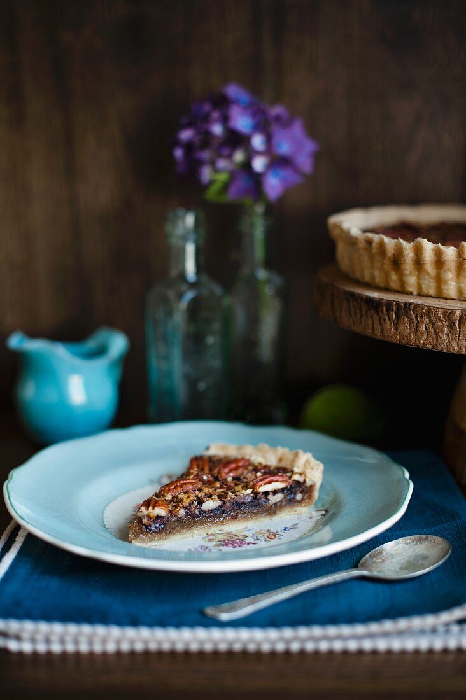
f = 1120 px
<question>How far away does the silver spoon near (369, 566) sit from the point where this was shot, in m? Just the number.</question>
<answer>0.570</answer>
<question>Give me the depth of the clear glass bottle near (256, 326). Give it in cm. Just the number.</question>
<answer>79.4</answer>
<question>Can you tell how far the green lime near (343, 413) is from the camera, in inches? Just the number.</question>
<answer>30.4</answer>
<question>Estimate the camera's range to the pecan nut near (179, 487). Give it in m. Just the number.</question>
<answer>0.633</answer>
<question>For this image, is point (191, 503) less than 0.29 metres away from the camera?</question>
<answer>no</answer>
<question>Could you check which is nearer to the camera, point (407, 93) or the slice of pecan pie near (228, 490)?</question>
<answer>slice of pecan pie near (228, 490)</answer>
